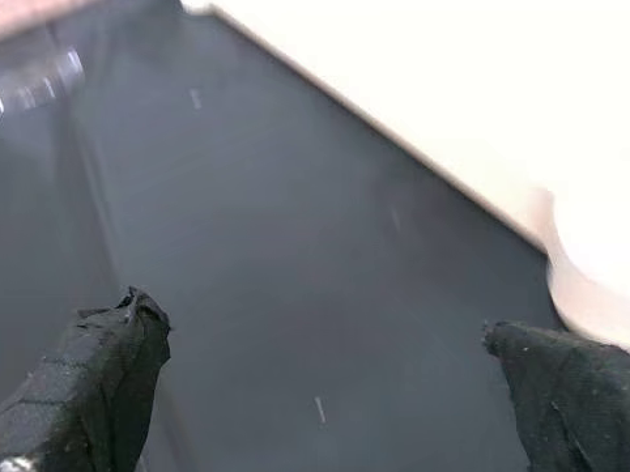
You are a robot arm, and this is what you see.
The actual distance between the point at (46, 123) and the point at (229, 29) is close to 0.146 m.
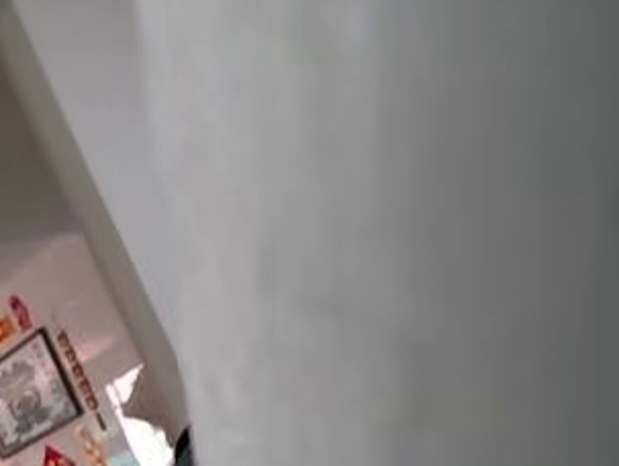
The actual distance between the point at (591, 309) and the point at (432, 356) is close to 0.008 m.
